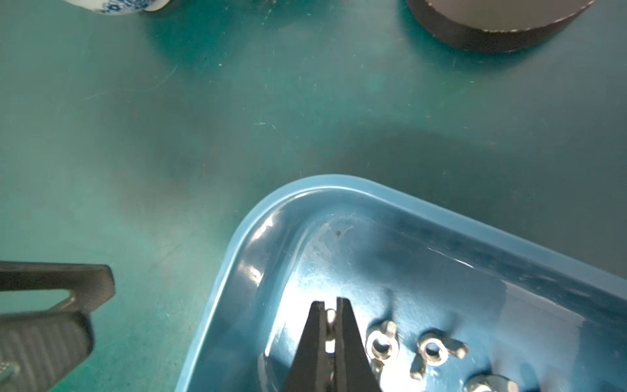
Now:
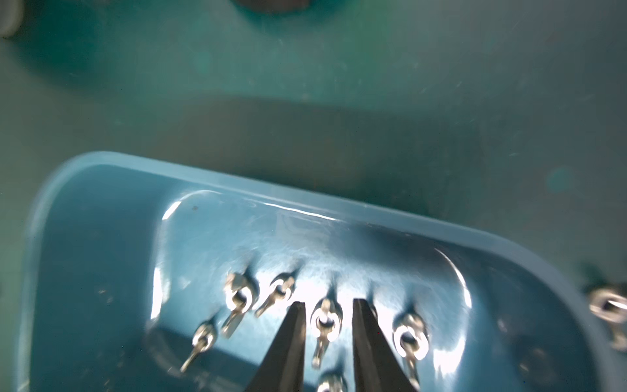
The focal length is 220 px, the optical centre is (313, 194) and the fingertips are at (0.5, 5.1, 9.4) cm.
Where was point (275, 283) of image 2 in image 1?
[429, 341]
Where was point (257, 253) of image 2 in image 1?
[407, 301]
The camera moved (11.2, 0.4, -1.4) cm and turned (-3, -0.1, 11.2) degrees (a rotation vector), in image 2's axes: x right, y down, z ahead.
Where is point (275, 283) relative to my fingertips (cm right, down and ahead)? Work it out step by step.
Match in image 1: (429, 341)
Lens distortion: small
With the camera's turn undone = (429, 341) rotated by (3, 0.1, -11.2) degrees = (451, 301)
Disparity in x = 451 - 275 = 176 px
Pixels from centre = 451 - 313 = 138 px
Depth = (focal length * move right - pixels from centre * move ahead) / disparity = (220 * 11.2 - 138 * (-1.4)) / 176 = (2464 - (-193.2)) / 176 = 2657.2 / 176 = 15.1 cm
Right of the camera ~ -2.6 cm
Down from the camera ~ 5.7 cm
Offset = (right, down, depth) - fingertips = (-2.6, 5.7, 15.1) - (0.5, 5.1, 9.4) = (-3.1, 0.6, 5.7) cm
Is that point where the fingertips would close? no
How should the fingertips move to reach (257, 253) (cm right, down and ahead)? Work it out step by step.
Match in image 1: (407, 301)
Lens distortion: small
With the camera's turn undone = (407, 301) rotated by (3, 0.1, -11.2) degrees = (423, 268)
Disparity in x = 423 - 257 = 166 px
Pixels from centre = 423 - 313 = 110 px
Depth = (focal length * move right - pixels from centre * move ahead) / disparity = (220 * 11.2 - 110 * (-1.4)) / 166 = (2464 - (-154)) / 166 = 2618 / 166 = 15.8 cm
Right of the camera ~ -3.9 cm
Down from the camera ~ 3.9 cm
Offset = (right, down, depth) - fingertips = (-3.9, 3.9, 15.8) - (0.5, 5.1, 9.4) = (-4.4, -1.2, 6.4) cm
Is that point where the fingertips would close? no
